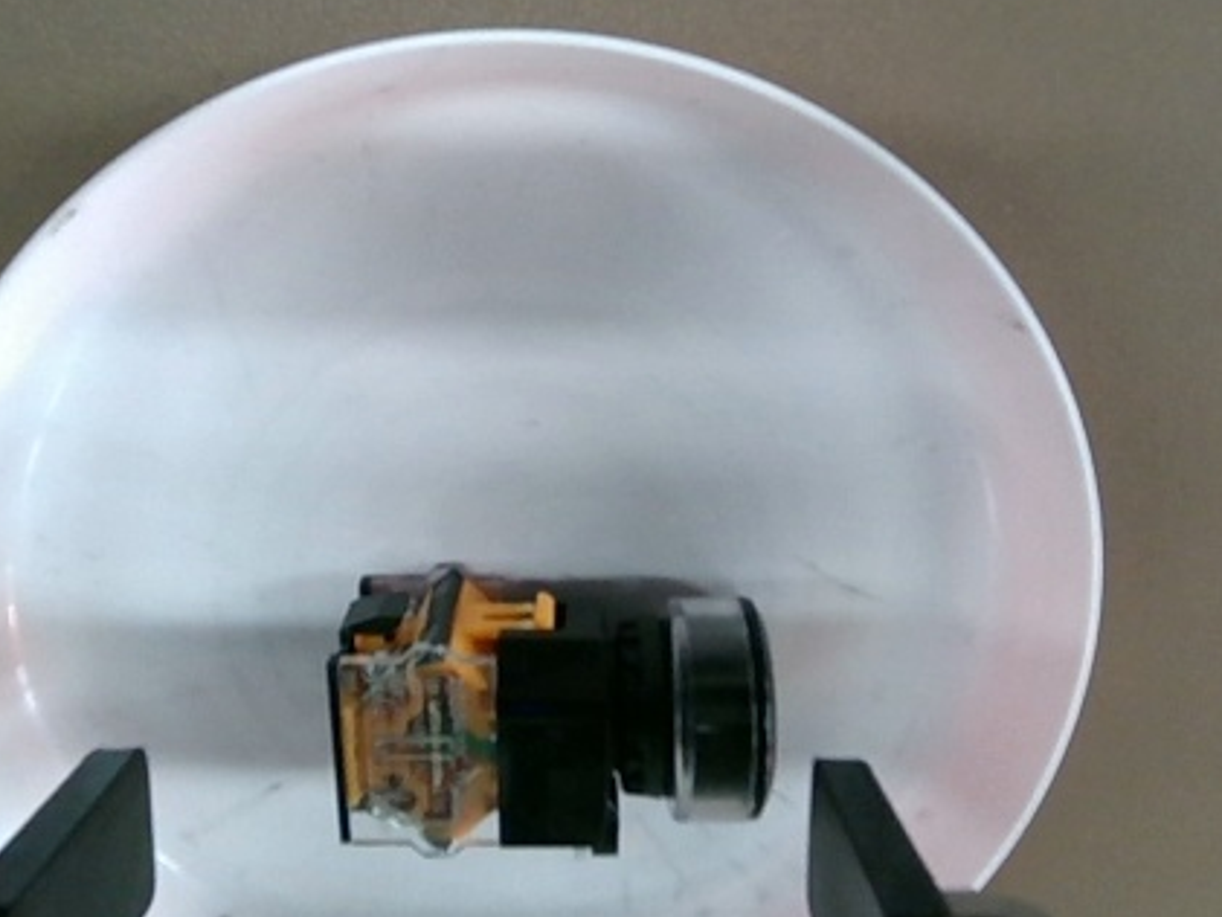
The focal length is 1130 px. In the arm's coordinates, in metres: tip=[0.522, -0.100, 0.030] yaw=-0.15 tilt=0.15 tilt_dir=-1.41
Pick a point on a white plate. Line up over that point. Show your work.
White plate: pixel (500, 256)
Spot straight below the gripper: (490, 768)
Offset right in the picture ~ 0.003 m
Offset up in the picture ~ 0.073 m
Picture right, in the arm's axes = (cos(yaw), sin(yaw)) = (cos(-0.15), sin(-0.15)) = (0.989, -0.149)
Picture up, in the arm's axes = (-sin(yaw), cos(yaw)) = (0.149, 0.989)
Move = offset right * picture right + offset up * picture up = 0.003 * (0.989, -0.149) + 0.073 * (0.149, 0.989) = (0.014, 0.072) m
New position = tip + move = (0.522, -0.100) + (0.014, 0.072) = (0.536, -0.028) m
Length of the move = sqrt(0.014**2 + 0.072**2) = 0.073 m
Lined up before moving (within 0.02 m)? 0.073 >= 0.02, so no
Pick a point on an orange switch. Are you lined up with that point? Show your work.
Orange switch: pixel (544, 715)
Spot straight below the gripper: (490, 768)
Offset right in the picture ~ 0.008 m
Offset up in the picture ~ 0.008 m
Picture right, in the arm's axes = (cos(yaw), sin(yaw)) = (cos(-0.15), sin(-0.15)) = (0.989, -0.149)
Picture up, in the arm's axes = (-sin(yaw), cos(yaw)) = (0.149, 0.989)
Move = offset right * picture right + offset up * picture up = 0.008 * (0.989, -0.149) + 0.008 * (0.149, 0.989) = (0.009, 0.007) m
New position = tip + move = (0.522, -0.100) + (0.009, 0.007) = (0.531, -0.093) m
Length of the move = sqrt(0.009**2 + 0.007**2) = 0.011 m
Lined up (within 0.02 m)? 0.011 < 0.02, so yes
